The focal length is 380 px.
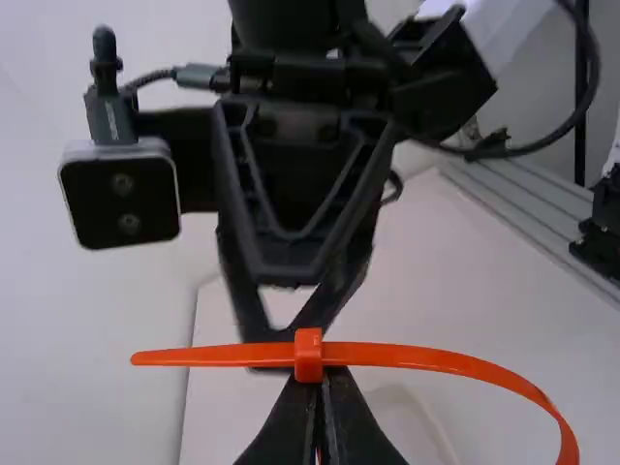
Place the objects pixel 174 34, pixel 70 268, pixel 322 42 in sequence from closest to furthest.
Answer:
pixel 322 42, pixel 70 268, pixel 174 34

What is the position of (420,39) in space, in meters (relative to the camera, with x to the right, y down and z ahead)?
(0.062, -0.120, 0.229)

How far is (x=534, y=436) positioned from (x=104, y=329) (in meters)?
0.64

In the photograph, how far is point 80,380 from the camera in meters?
0.54

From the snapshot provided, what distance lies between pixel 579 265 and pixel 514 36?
42.9 centimetres

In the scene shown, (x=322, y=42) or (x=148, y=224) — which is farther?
(x=322, y=42)

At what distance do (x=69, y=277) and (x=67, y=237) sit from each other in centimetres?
8.4

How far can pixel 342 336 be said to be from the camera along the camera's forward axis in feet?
2.15

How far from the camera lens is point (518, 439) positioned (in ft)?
1.39

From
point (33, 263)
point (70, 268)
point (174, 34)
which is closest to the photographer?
point (33, 263)

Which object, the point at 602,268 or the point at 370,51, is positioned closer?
the point at 370,51

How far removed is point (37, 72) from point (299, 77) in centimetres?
79.7

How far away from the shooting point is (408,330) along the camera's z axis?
0.60 meters

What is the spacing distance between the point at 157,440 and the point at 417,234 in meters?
0.60

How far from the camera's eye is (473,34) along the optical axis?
8.73 inches

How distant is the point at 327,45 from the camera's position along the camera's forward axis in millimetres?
202

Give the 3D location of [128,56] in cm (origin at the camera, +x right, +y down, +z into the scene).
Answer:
(-36.5, -34.5, 71.9)

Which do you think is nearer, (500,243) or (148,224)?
(148,224)

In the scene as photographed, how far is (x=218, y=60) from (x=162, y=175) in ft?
2.31

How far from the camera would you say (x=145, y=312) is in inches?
29.87

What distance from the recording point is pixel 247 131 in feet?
0.41

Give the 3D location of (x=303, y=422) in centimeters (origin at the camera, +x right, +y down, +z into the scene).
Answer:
(-0.2, 3.1, 6.2)

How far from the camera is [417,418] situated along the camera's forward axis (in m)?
0.49
